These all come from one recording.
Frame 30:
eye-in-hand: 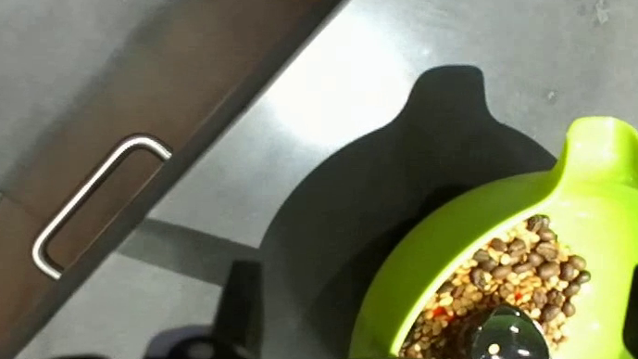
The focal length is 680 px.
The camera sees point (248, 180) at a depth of 308 mm.
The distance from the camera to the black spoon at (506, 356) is 342 mm.
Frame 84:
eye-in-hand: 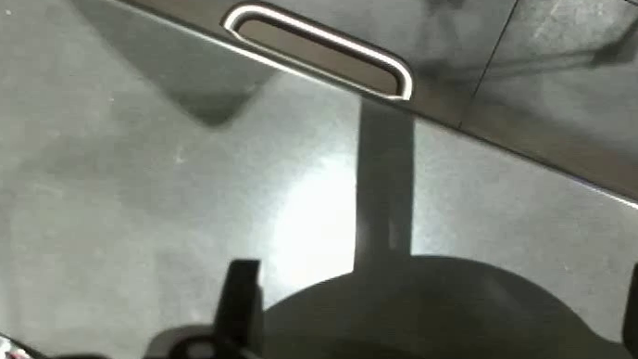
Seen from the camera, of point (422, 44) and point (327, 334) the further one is point (422, 44).
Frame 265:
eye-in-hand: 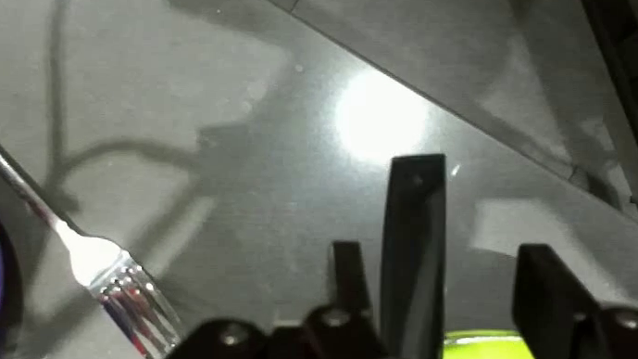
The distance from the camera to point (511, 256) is 325 mm.
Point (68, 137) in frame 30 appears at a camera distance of 1149 mm.
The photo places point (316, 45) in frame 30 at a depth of 302 mm.
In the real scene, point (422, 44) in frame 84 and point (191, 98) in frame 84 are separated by 962 mm, point to point.
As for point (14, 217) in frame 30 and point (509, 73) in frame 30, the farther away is point (14, 217) in frame 30.
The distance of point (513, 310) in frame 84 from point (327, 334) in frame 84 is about 76 mm.
